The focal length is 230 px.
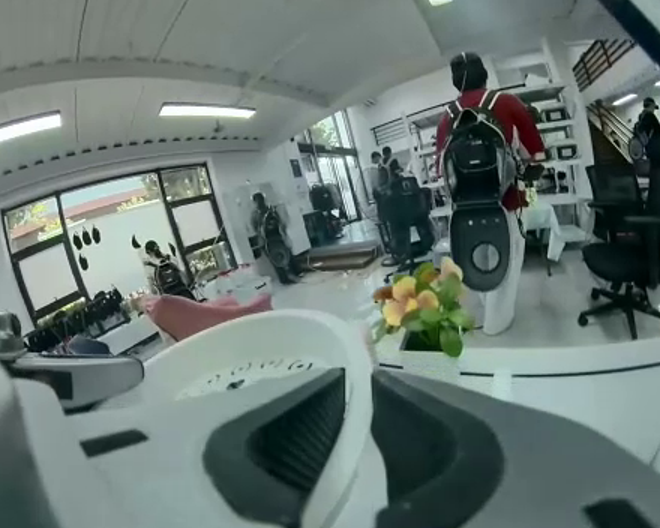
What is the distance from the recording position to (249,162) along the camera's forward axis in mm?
4228

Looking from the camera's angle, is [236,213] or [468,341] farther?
[236,213]

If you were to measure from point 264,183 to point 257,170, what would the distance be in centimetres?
37.6

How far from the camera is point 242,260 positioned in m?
4.05

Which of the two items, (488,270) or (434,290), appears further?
(488,270)

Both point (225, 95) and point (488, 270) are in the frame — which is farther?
point (225, 95)

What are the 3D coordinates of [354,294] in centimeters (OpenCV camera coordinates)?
(28.0, 35.7, 258.5)

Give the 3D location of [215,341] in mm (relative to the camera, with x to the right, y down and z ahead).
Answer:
(-102, 68, 188)

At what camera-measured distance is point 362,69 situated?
8.328 feet

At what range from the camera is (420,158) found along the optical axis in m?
2.71

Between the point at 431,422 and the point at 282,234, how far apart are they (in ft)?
12.82

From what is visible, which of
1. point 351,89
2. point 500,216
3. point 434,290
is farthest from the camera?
point 351,89

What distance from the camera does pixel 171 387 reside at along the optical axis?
17.3cm

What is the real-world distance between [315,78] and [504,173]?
9.976ft

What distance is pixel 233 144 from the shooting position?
3.99 m

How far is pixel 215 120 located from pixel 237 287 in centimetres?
264.3

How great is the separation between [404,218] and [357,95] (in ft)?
7.79

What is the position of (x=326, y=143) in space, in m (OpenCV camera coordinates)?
(-0.129, -2.699, 4.732)

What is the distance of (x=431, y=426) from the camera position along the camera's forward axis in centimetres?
6.4

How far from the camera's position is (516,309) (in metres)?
1.35

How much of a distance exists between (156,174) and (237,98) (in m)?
1.92

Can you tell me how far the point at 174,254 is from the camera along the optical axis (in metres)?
3.50

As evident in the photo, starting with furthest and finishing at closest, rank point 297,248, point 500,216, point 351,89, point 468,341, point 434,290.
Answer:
point 297,248
point 351,89
point 468,341
point 500,216
point 434,290
